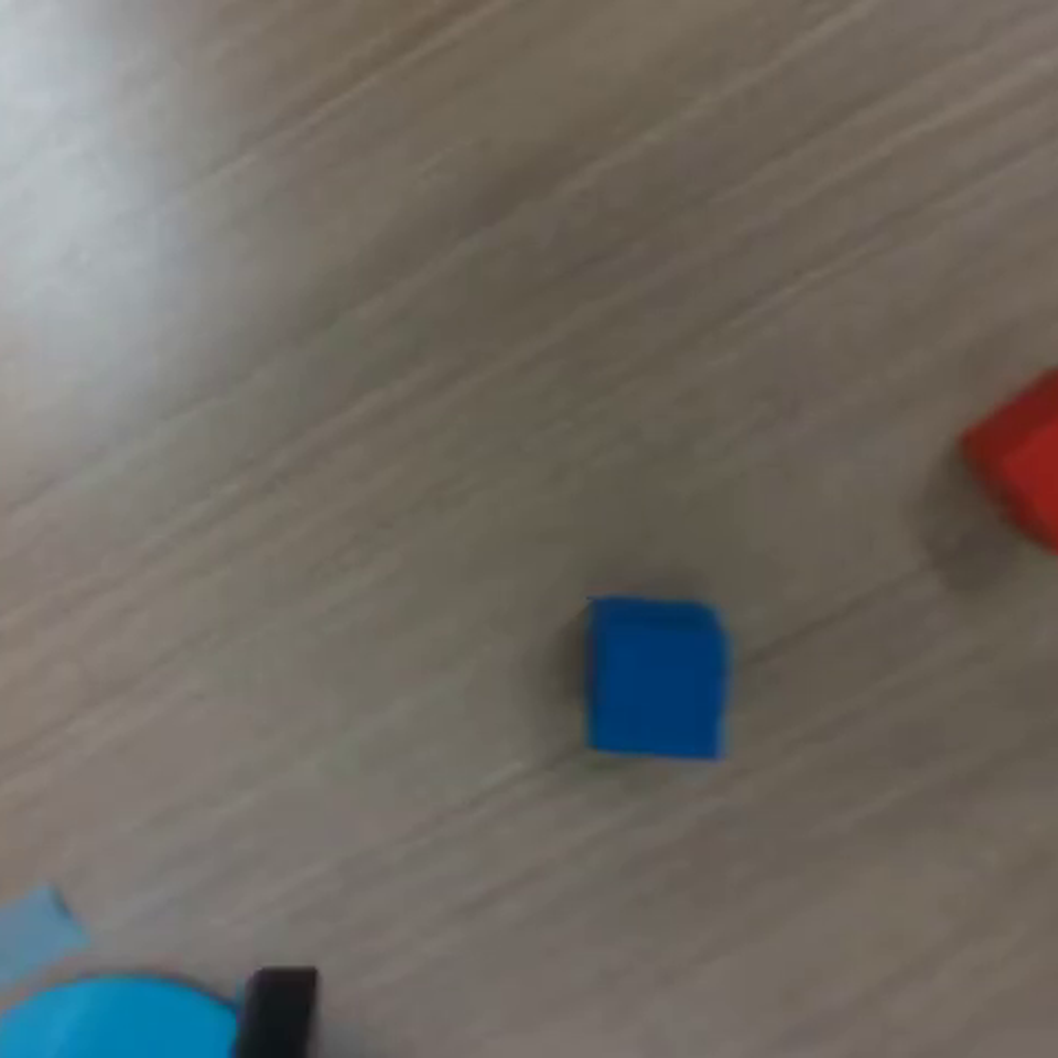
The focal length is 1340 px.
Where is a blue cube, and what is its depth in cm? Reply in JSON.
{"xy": [657, 666], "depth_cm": 26.0}
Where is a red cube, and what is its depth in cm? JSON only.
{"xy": [1054, 452], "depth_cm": 25.1}
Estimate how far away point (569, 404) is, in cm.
27.8
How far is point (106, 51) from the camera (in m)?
0.269
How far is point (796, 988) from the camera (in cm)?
30.1
